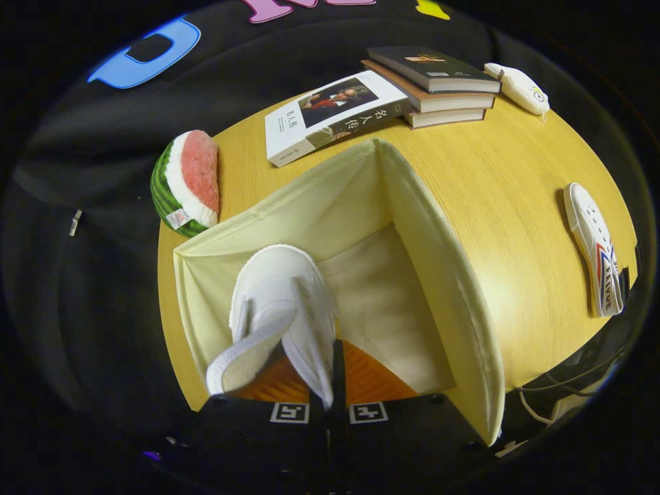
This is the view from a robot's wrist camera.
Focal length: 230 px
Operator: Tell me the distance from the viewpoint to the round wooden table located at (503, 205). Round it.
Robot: 24 cm
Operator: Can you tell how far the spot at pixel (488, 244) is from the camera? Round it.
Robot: 24 cm
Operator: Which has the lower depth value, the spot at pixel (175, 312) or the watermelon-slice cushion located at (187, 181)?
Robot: the watermelon-slice cushion located at (187, 181)
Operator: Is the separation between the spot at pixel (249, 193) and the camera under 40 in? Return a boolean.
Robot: true
